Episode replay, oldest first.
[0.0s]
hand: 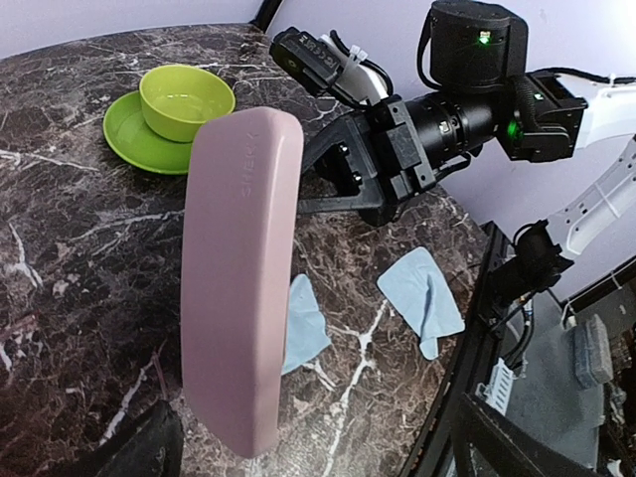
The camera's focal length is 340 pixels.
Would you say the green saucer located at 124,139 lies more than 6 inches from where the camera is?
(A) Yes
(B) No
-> (A)
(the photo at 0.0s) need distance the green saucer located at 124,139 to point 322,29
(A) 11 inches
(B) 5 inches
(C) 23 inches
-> (C)
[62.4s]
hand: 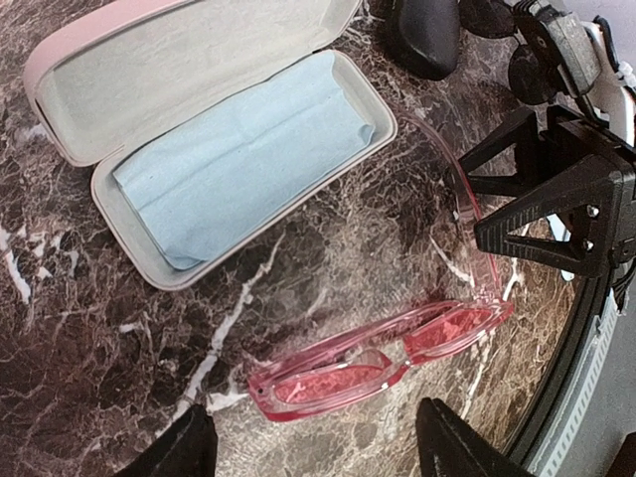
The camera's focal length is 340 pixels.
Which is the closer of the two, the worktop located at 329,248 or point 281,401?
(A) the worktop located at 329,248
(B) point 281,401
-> (B)
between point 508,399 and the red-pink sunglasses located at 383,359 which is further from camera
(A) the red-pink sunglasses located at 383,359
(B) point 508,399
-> (B)
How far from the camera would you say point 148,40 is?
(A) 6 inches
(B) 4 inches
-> (B)
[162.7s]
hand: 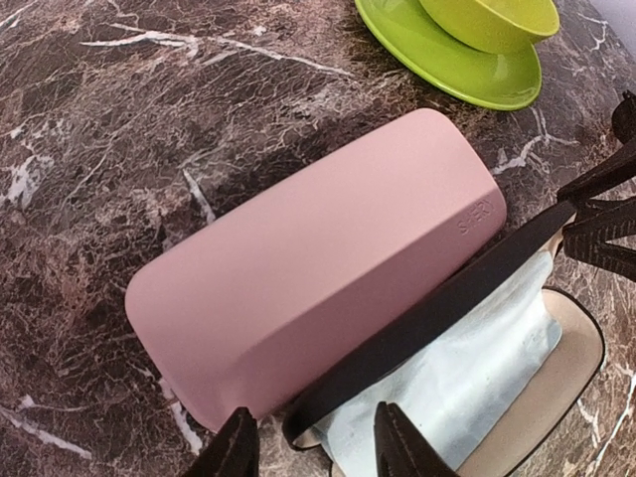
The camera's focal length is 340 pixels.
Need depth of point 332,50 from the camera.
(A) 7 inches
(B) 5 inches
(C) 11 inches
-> (A)
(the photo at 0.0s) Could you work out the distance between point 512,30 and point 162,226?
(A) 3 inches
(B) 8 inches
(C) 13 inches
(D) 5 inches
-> (C)
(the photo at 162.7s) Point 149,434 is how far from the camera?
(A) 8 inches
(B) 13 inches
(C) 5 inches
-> (C)
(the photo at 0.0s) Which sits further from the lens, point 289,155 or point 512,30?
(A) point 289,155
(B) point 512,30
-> (B)
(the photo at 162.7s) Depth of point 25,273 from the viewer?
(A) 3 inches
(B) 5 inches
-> (B)
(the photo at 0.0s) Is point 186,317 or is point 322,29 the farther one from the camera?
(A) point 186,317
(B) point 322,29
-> (B)
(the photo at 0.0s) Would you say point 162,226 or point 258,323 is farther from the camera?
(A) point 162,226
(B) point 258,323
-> (A)
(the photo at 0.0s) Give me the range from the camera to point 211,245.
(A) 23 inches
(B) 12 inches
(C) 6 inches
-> (C)
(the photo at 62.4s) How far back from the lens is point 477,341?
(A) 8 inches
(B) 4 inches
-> (A)
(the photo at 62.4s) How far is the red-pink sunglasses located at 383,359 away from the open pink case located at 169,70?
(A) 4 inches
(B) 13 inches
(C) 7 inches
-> (C)
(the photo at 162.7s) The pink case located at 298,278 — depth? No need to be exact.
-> 5 inches
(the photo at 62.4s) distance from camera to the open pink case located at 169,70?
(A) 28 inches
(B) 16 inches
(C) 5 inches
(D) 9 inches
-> (C)
